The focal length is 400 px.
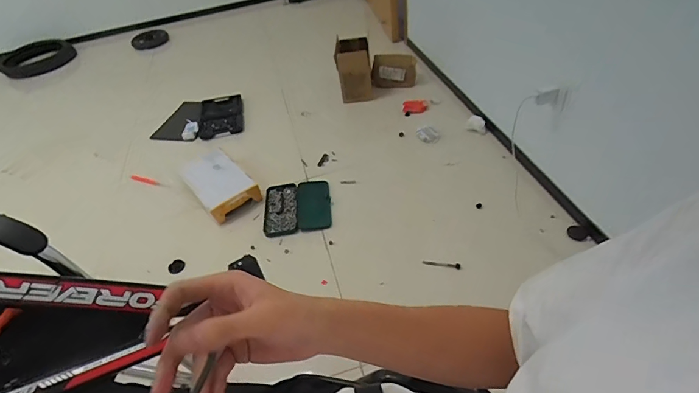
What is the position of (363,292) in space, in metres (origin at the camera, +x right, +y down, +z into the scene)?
(0.042, 0.297, 1.236)

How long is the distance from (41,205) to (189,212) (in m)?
0.80

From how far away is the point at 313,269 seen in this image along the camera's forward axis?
1.28 meters

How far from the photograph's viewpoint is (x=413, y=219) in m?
1.38

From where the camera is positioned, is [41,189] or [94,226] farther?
[41,189]

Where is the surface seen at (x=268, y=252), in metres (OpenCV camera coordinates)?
(-0.270, 0.185, 1.331)

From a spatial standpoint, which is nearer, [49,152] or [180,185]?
[180,185]

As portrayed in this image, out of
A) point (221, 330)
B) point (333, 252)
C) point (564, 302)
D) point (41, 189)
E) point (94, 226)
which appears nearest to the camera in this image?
point (221, 330)

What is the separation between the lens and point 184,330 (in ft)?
0.87

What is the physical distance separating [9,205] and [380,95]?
174.5 centimetres

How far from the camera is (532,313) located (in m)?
0.35

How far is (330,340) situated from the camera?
336mm

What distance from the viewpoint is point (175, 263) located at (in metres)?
1.36

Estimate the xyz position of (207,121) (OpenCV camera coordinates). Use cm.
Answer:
(-67.6, -35.6, 191.3)

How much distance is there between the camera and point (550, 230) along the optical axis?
1267mm

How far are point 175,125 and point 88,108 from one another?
2.311 feet

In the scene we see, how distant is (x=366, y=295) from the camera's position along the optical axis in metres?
1.23

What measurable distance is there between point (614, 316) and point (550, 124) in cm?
125.9

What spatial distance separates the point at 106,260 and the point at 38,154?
106.1 cm

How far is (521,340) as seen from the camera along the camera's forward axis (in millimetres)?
354

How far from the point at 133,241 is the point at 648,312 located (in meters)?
1.52

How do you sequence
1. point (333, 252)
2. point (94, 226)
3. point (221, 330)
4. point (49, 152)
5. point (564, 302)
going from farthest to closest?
point (49, 152), point (94, 226), point (333, 252), point (564, 302), point (221, 330)

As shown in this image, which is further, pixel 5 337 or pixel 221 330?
pixel 5 337
